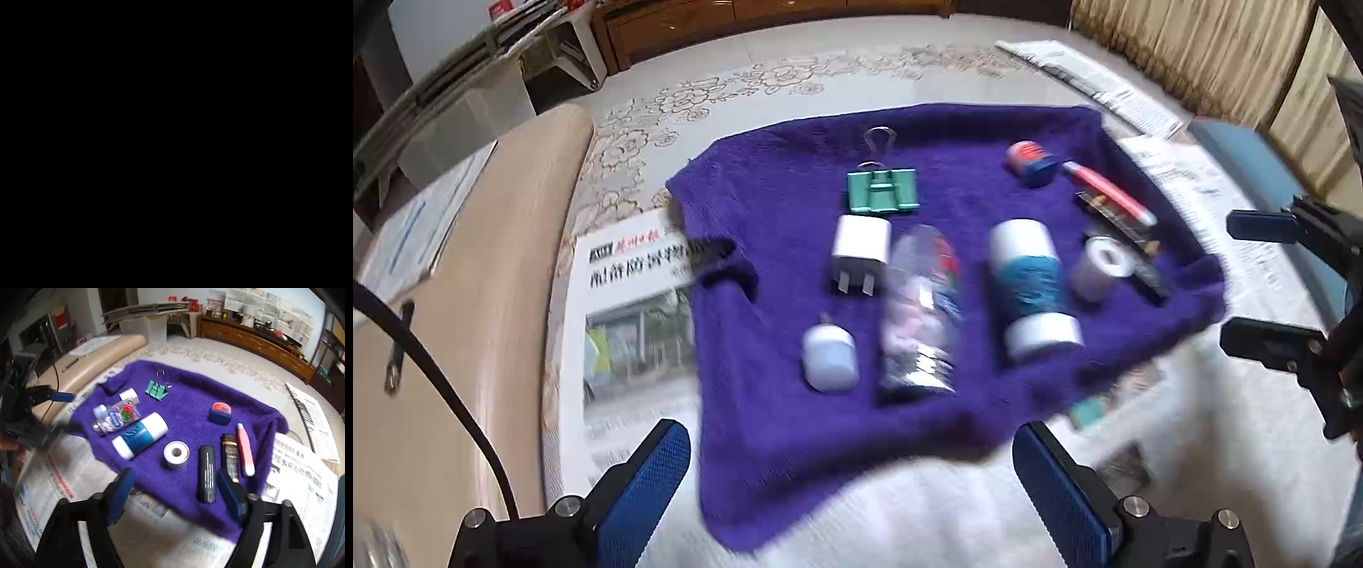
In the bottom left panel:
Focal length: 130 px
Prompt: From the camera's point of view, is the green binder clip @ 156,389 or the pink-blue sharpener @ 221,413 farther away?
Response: The green binder clip is the more distant one.

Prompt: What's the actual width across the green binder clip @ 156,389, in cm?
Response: Roughly 3.0 cm.

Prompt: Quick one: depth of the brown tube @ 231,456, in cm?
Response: I'd estimate 17.2 cm.

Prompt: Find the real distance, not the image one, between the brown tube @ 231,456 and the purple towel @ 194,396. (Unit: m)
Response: My estimate is 0.137 m.

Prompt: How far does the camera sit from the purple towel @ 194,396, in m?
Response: Somewhere near 0.250 m.

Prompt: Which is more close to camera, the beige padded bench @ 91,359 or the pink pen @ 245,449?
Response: The pink pen is in front.

